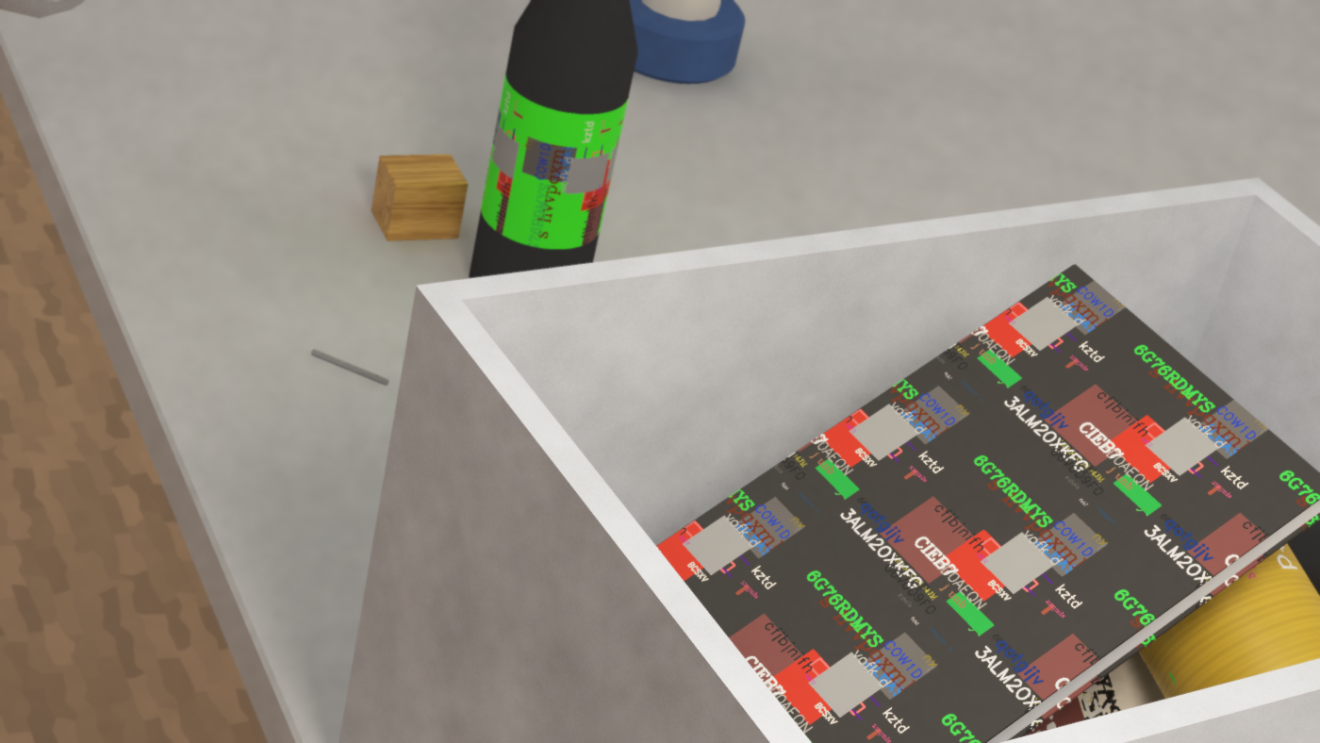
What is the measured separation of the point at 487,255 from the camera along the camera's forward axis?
1230 mm

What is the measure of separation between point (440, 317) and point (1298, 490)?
0.280 metres

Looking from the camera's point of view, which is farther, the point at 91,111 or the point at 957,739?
the point at 91,111

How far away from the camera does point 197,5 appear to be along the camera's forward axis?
144.0 cm

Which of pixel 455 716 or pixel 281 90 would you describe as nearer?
pixel 455 716

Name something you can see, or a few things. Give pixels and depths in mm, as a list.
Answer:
- block (419, 197): 1259 mm

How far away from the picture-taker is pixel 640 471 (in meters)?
0.920

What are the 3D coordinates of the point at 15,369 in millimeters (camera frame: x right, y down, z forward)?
(-555, -2, 2158)

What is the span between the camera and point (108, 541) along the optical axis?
78.48 inches

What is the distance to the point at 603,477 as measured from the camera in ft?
2.992

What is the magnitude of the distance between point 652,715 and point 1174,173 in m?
0.866

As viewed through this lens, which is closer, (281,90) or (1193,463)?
(1193,463)

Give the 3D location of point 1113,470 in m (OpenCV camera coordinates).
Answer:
(0.146, 0.032, 0.804)

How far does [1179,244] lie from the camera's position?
3.286 ft

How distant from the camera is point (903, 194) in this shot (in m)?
1.418

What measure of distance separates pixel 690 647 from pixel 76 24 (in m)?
0.810

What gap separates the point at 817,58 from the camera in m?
1.542

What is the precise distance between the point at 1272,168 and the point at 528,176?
1.838ft
